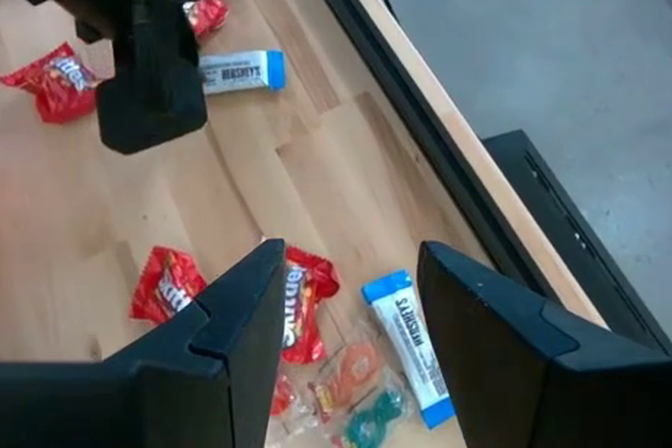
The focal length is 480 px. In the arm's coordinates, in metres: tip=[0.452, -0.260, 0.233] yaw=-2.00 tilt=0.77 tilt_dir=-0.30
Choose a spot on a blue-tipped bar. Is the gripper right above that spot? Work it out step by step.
Blue-tipped bar: at (409, 335)
Spot straight below the gripper: (377, 344)
Gap right in the picture ≈ 0.021 m
Gap up in the picture ≈ 0.004 m
Picture right, in the arm's axes = (cos(yaw), sin(yaw)) = (cos(-2.00), sin(-2.00)) = (-0.416, -0.909)
Picture up, in the arm's axes = (-sin(yaw), cos(yaw)) = (0.909, -0.416)
Move = gap right × picture right + gap up × picture up = 0.021 × (-0.416, -0.909) + 0.004 × (0.909, -0.416) = (-0.005, -0.021) m
New position = tip + move = (0.452, -0.260) + (-0.005, -0.021) = (0.447, -0.281) m
Length of the move = √((-0.005)² + (-0.021)²) = 0.022 m
Lined up (within 0.02 m)? 0.022 ≥ 0.02, so no
